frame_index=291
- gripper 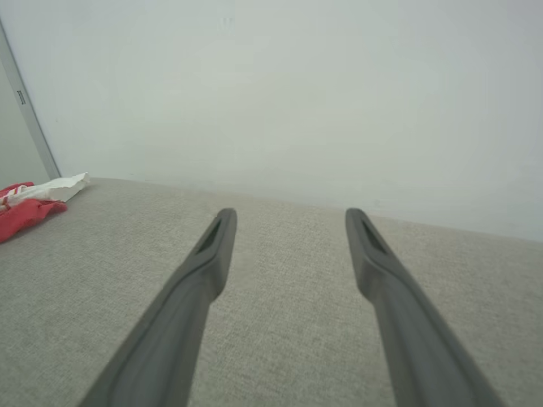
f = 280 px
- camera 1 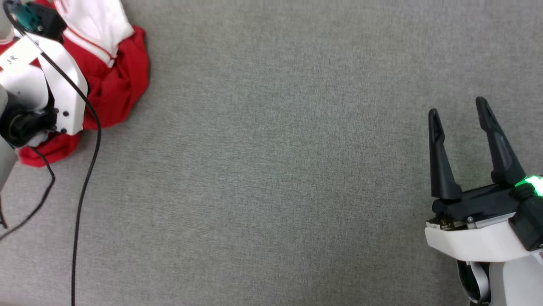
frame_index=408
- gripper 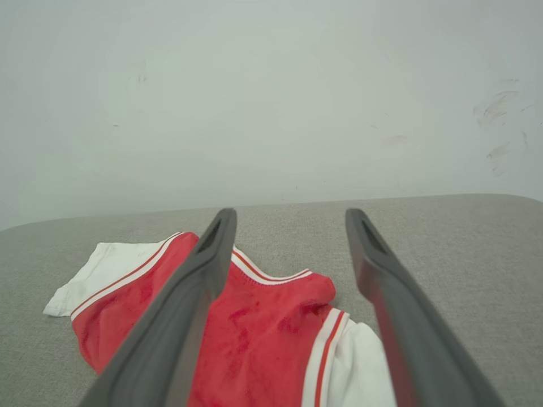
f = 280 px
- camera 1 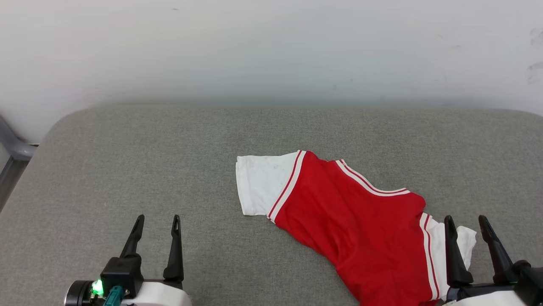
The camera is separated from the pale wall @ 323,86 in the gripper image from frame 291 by 17.4 inches.
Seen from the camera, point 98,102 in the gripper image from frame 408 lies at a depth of 26.1 inches.
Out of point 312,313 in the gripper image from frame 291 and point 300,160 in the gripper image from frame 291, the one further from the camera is point 300,160 in the gripper image from frame 291.
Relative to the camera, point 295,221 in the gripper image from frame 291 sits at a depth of 12.9 inches.
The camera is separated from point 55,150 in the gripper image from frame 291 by 34.6 inches.
